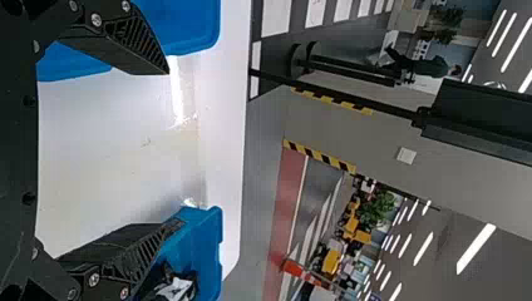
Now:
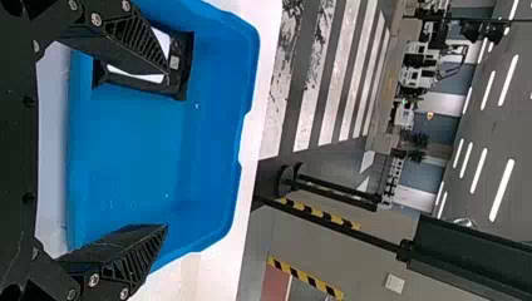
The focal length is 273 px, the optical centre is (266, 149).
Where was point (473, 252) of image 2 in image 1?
[495, 113]
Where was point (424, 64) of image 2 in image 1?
out of view
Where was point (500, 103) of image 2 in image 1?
out of view
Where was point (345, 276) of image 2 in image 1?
[358, 152]
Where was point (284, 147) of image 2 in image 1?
[294, 23]
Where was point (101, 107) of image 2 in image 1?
out of view
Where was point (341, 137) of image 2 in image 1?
[361, 12]
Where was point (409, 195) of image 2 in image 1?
[430, 82]
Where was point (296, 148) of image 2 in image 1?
[309, 24]
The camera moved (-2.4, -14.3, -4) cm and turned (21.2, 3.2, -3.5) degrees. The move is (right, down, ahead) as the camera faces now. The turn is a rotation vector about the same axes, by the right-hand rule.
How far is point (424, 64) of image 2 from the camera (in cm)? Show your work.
In image 1: out of view, so can't triangulate
Estimated depth: about 861.3 cm
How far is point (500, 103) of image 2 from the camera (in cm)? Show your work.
In image 1: out of view, so can't triangulate
Estimated depth: about 656.2 cm
